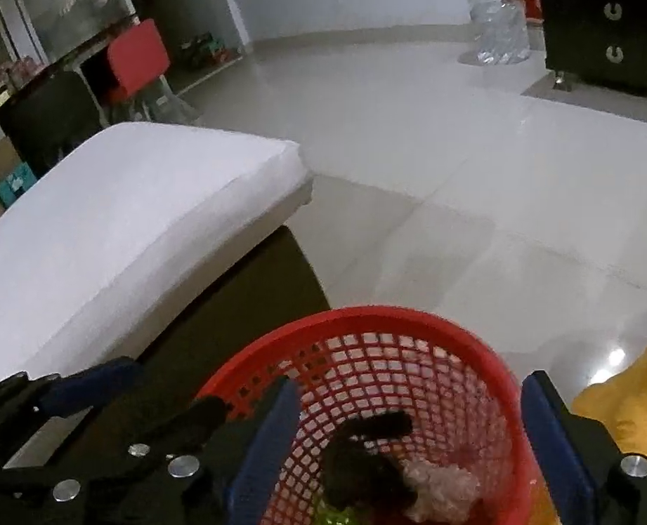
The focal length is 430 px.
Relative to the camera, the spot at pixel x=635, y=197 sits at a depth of 761 millimetres.
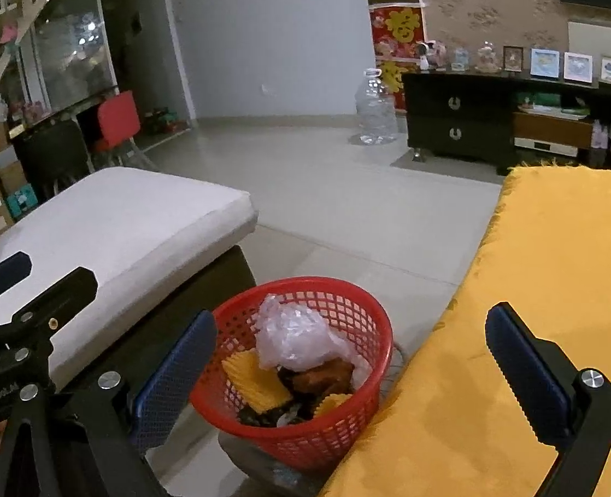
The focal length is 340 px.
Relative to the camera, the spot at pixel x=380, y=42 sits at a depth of 1670 millimetres.
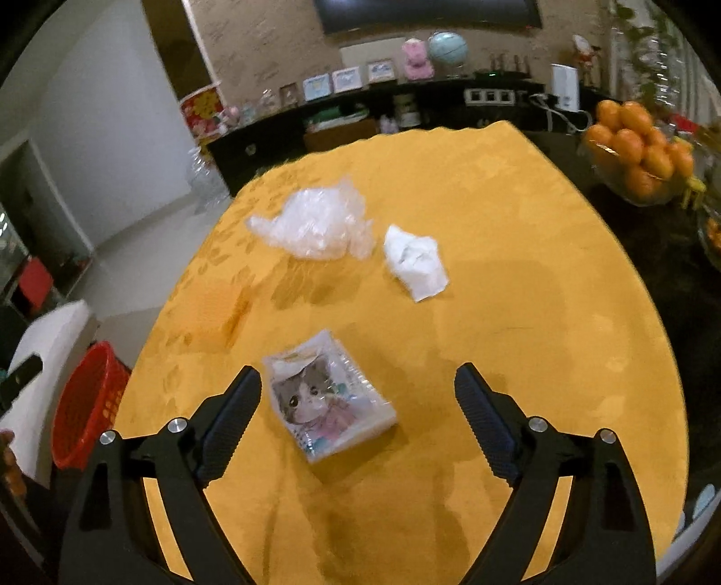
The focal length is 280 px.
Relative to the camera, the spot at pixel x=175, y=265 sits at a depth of 1230 millimetres.
